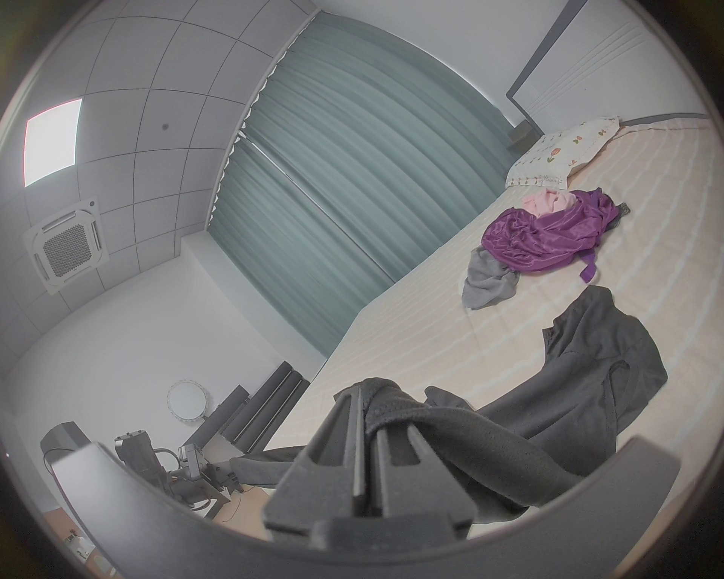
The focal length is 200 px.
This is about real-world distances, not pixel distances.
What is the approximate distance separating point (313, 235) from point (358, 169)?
81.8cm

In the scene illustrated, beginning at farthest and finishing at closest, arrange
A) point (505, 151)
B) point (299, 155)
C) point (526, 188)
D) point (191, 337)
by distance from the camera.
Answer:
point (191, 337)
point (299, 155)
point (505, 151)
point (526, 188)

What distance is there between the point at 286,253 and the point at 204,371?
1829 mm

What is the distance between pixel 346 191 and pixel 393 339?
4.786 feet

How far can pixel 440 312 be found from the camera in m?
0.606

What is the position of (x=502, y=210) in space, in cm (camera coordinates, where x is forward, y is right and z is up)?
(81.6, 71.2, 40.1)

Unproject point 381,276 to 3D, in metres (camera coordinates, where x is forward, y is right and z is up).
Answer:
(1.941, 0.200, 0.129)

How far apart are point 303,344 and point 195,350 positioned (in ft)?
4.910

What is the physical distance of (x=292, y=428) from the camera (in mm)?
724

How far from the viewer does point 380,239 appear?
177.8 centimetres

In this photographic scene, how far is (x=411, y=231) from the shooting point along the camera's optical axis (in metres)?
1.646

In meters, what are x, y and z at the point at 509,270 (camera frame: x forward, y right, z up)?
(0.406, 0.360, 0.048)

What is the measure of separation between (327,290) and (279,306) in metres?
0.908

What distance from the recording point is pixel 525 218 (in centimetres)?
38.2

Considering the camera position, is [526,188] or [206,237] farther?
[206,237]

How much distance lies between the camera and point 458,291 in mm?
612

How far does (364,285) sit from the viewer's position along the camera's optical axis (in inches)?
81.22

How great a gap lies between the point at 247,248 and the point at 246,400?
76.57 inches

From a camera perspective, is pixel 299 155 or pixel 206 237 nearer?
pixel 299 155

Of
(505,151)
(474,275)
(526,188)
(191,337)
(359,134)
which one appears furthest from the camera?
(191,337)

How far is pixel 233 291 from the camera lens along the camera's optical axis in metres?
2.437

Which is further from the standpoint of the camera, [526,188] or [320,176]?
[320,176]

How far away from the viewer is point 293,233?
2.069 metres
